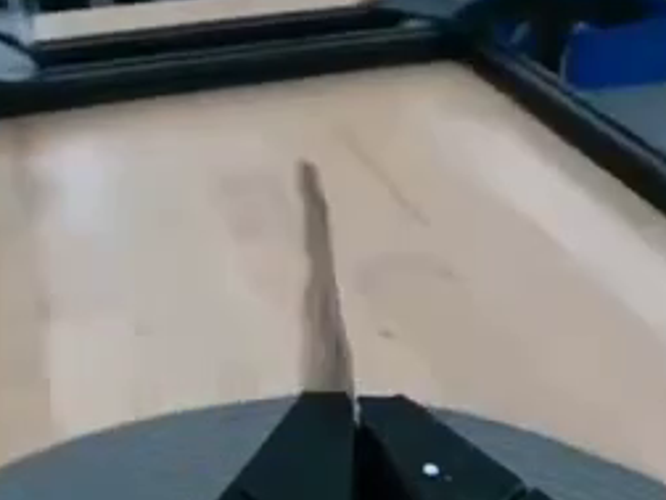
Q1. Depth reading at the spot at pixel (125, 265)? A rough figure will do.
A1. ~15 in.

Q2. From the spot at pixel (125, 265), how far is the spot at pixel (51, 170)? A rough figure will do.
A2. ~4 in.

Q3. From this vantage point, how far off is the spot at pixel (455, 308)? A rough figure will do.
A3. ~14 in.

Q4. Checking: how far is the spot at pixel (146, 448) from my camera right now? A rough figure will do.
A4. ~11 in.

Q5. what depth is the spot at pixel (350, 437) at
A rough figure will do.
A5. ~3 in.

Q6. Pick the nearer of the spot at pixel (51, 170) and the spot at pixel (107, 361).
A6. The spot at pixel (107, 361).

Q7. Estimate depth: the spot at pixel (408, 33). A rough figure will do.
A7. ~23 in.

